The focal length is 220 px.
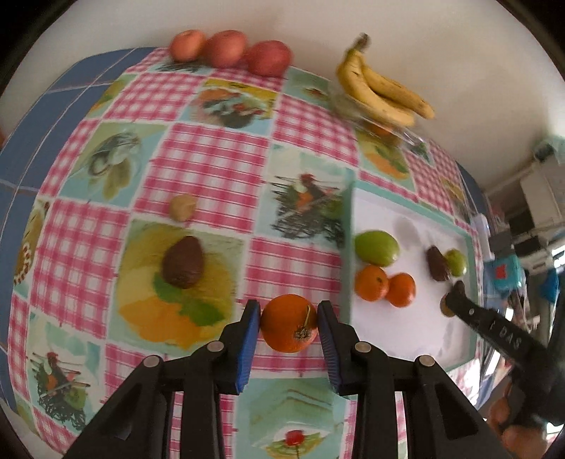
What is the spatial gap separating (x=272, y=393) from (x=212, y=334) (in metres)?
0.078

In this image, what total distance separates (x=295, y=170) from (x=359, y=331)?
19.2cm

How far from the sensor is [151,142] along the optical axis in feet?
0.632

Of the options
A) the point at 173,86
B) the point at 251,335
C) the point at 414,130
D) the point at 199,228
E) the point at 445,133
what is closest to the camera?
the point at 251,335

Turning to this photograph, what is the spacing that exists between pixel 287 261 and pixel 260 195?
0.244 ft

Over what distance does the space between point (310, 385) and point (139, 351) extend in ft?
0.528

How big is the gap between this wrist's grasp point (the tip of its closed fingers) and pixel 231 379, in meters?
0.071

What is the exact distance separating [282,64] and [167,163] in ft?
0.836

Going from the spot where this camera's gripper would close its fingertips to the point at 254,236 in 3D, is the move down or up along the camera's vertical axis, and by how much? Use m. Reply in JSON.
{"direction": "up", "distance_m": 0.046}

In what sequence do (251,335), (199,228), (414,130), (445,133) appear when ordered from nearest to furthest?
1. (251,335)
2. (199,228)
3. (414,130)
4. (445,133)

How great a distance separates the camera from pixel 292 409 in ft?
0.543

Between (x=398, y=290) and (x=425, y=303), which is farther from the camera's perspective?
(x=425, y=303)

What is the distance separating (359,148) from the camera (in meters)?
0.288

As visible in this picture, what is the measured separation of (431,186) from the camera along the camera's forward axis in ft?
1.092

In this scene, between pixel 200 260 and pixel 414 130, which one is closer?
pixel 200 260

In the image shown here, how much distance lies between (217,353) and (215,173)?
0.614ft

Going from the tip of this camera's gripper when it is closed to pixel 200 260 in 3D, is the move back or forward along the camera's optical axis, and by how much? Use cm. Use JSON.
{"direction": "forward", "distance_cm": 3.2}

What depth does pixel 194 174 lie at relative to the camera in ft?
0.658

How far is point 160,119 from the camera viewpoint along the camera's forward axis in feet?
0.662

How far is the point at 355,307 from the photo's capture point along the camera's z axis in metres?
0.214

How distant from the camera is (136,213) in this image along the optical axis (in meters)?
0.171

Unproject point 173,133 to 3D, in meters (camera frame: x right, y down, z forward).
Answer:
(-0.131, -0.134, 0.204)

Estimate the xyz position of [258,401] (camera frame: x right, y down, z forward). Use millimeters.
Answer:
(-25, 138, 159)

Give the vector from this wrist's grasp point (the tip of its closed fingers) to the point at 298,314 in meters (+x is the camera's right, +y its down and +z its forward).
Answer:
(0.007, 0.001, -0.017)

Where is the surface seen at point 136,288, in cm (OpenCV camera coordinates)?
(-13.0, 3.5, 15.5)

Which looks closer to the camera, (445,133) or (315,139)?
(315,139)

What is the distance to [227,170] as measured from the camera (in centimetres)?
21.4
